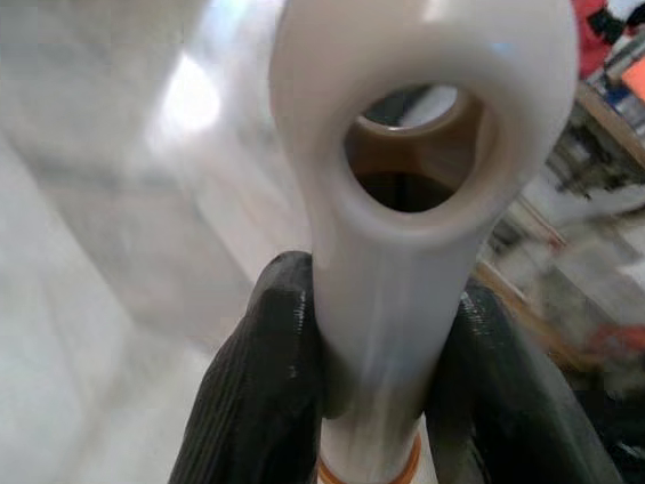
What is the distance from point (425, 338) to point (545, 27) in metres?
0.049

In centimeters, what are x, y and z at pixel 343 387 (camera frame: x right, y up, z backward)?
(0.3, -2.3, -7.3)

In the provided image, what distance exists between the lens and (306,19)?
0.232 ft

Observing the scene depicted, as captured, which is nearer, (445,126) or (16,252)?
(445,126)

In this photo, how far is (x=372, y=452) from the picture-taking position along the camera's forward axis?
0.295 ft

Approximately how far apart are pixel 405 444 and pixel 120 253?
94.2cm

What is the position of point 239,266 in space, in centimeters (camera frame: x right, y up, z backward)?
(-19.4, -5.8, -109.8)

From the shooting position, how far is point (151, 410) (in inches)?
31.81

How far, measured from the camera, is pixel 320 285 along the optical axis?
2.60 inches

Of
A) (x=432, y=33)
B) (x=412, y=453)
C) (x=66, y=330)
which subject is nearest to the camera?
(x=432, y=33)

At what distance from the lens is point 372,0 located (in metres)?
0.064

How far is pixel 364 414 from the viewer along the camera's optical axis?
78 mm

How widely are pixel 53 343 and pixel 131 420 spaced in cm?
18.8

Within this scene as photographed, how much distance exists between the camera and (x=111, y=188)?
3.325ft

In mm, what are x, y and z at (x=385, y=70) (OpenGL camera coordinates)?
(9, 24, -66)

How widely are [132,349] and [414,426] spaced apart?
85.4cm

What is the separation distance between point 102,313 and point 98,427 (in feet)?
0.662

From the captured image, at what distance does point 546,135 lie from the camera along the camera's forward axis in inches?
2.97

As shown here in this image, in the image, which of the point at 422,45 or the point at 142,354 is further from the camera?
the point at 142,354

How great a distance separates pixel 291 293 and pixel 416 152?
2.8 cm

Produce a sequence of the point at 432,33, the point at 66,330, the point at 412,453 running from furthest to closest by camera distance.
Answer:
the point at 66,330 → the point at 412,453 → the point at 432,33

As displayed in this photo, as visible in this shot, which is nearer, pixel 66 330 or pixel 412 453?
pixel 412 453

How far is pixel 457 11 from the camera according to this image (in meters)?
0.063
